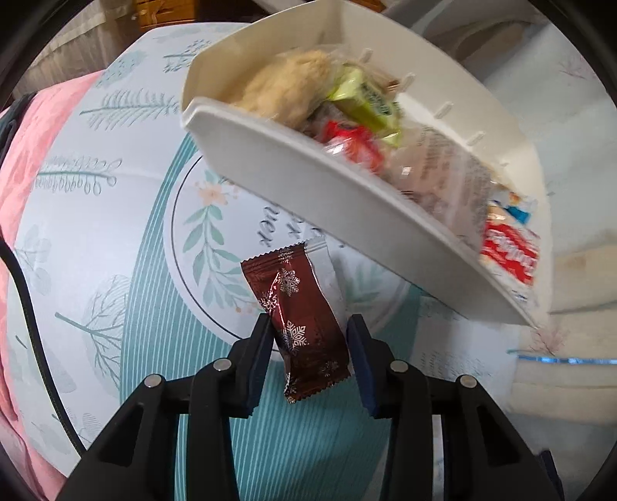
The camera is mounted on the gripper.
the surface at (177, 166) depth estimate ... 15 cm.
the surface at (168, 170) camera depth ... 15 cm.
the surface at (113, 175) z-depth ... 13 cm.
the surface at (393, 332) depth estimate ... 16 cm.
far object the surface at (405, 328) vs the surface at (184, 268) ... The surface at (405, 328).
sensor-to-surface at (244, 247) distance ... 15 cm.
